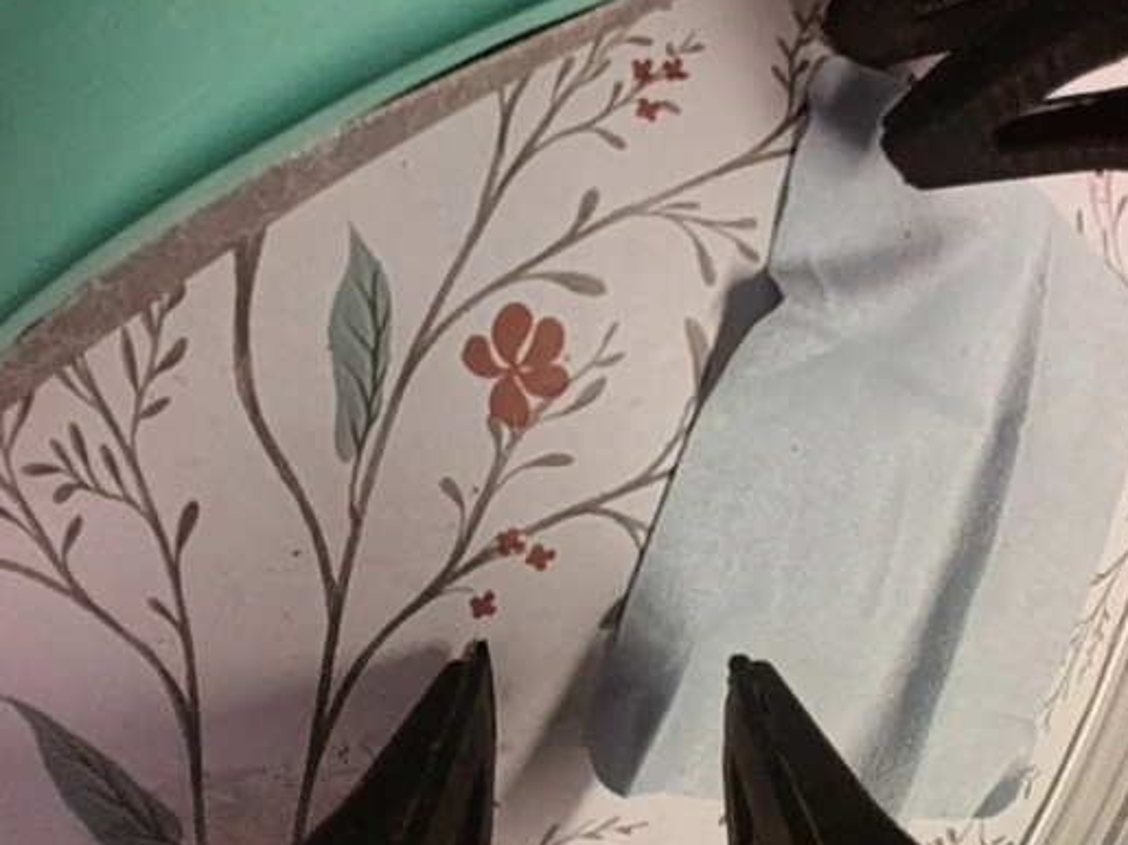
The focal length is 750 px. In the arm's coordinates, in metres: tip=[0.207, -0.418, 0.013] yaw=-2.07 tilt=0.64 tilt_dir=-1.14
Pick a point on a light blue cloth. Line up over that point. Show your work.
Light blue cloth: pixel (899, 484)
Spot straight below the gripper: (584, 669)
Offset right in the image ≈ 0.060 m
Offset up in the image ≈ 0.023 m
Image right, in the arm's axes = (cos(yaw), sin(yaw)) = (cos(-2.07), sin(-2.07)) = (-0.479, -0.878)
Image up, in the arm's axes = (-sin(yaw), cos(yaw)) = (0.878, -0.479)
Move = offset right * image right + offset up * image up = 0.060 * (-0.479, -0.878) + 0.023 * (0.878, -0.479) = (-0.009, -0.064) m
Goal = tip + move = (0.207, -0.418) + (-0.009, -0.064) = (0.198, -0.482) m
Distance to move = sqrt((-0.009)^2 + (-0.064)^2) = 0.065 m
Already lined up (within 0.02 m)? 0.065 >= 0.02, so no
